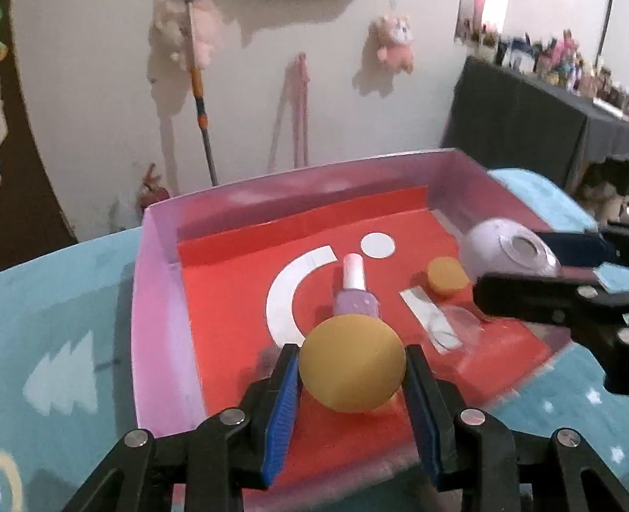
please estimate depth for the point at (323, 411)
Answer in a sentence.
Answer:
The camera is 193 mm from the point at (323, 411).
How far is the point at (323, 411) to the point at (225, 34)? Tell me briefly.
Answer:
1152 mm or so.
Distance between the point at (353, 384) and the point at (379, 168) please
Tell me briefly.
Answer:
Roughly 245 mm in a straight line.
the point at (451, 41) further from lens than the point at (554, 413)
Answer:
yes
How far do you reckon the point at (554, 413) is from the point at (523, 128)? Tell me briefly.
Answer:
About 1216 mm.
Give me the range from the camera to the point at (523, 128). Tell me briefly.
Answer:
1017 mm or so.
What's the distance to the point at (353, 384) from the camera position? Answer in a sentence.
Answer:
I'd estimate 99 mm.
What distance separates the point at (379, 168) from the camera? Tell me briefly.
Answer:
Roughly 304 mm.
